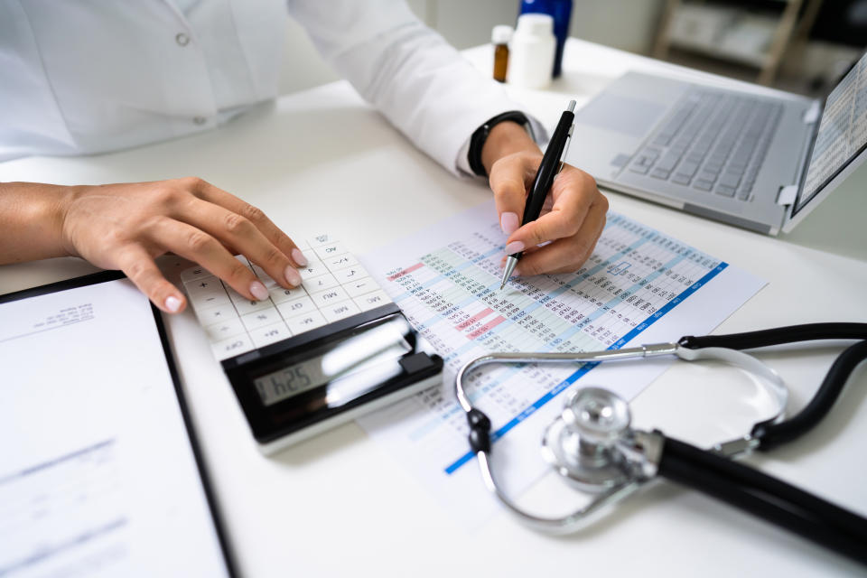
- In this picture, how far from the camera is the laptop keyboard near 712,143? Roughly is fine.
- Roughly 0.52 m from the viewpoint.
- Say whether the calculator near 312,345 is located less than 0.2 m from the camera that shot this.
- no
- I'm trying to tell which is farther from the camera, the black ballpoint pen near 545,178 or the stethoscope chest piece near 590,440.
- the black ballpoint pen
